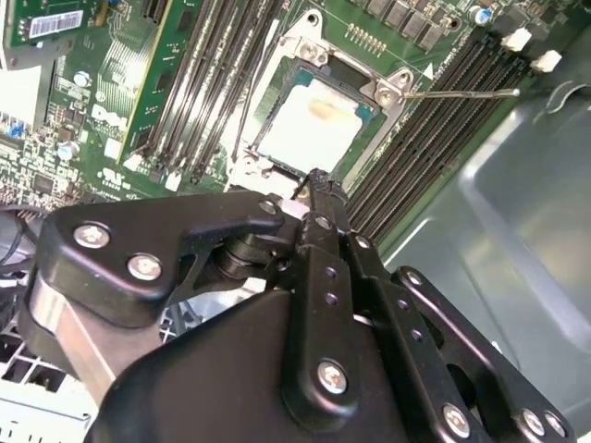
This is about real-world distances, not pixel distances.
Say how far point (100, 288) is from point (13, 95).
about 18.6 cm
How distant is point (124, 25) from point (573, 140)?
about 21.9 cm
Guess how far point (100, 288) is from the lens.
about 6.4 cm
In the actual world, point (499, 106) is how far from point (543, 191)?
about 5.8 cm
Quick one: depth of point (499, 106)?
about 20.0 cm
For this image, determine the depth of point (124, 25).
about 17.7 cm
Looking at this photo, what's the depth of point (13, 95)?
about 18.8 cm
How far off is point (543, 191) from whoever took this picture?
about 16.9 cm
